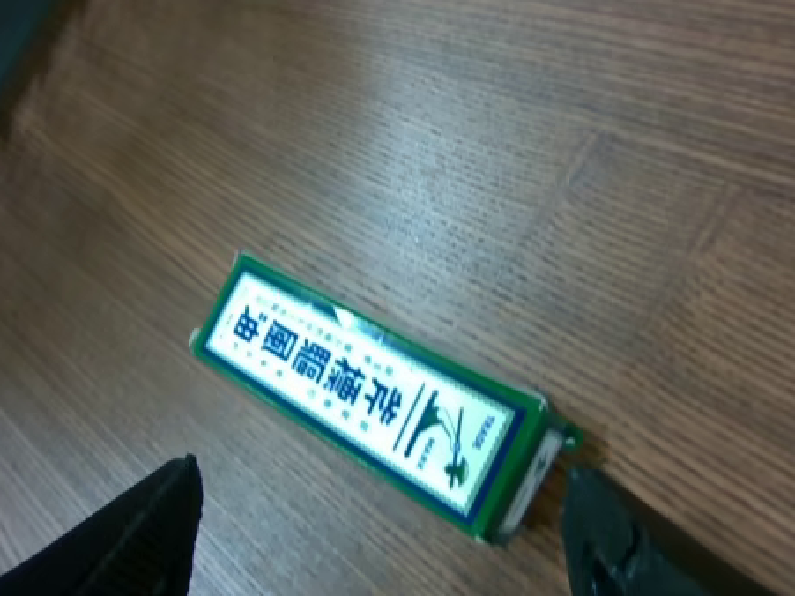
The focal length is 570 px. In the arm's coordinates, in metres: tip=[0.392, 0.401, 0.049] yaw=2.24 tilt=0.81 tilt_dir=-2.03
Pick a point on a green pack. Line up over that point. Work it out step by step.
Green pack: at (371, 394)
Spot straight below the gripper: (438, 478)
Offset right in the picture ≈ -0.016 m
Offset up in the picture ≈ 0.017 m
Picture right, in the arm's axes = (cos(yaw), sin(yaw)) = (cos(2.24), sin(2.24)) = (-0.620, 0.784)
Picture up, in the arm's axes = (-sin(yaw), cos(yaw)) = (-0.784, -0.620)
Move = offset right * picture right + offset up * picture up = -0.016 * (-0.620, 0.784) + 0.017 * (-0.784, -0.620) = (-0.003, -0.023) m
Goal = tip + move = (0.392, 0.401) + (-0.003, -0.023) = (0.389, 0.378) m
Length of the move = sqrt((-0.003)^2 + (-0.023)^2) = 0.023 m
Already lined up (within 0.02 m)? 0.023 >= 0.02, so no
